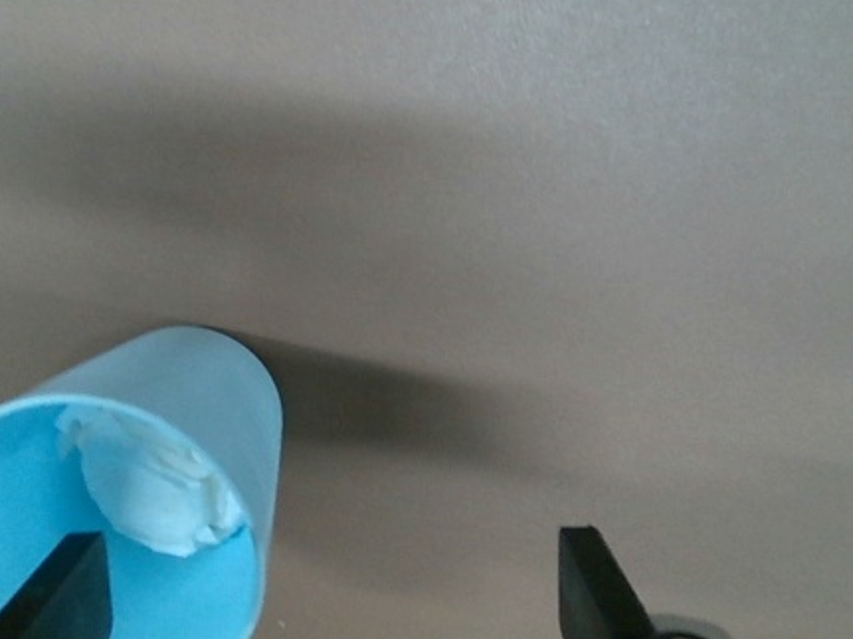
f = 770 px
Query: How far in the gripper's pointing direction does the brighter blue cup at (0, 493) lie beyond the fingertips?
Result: 3.0 cm forward.
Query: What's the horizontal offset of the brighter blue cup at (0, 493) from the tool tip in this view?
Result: Maybe 8.7 cm to the left.
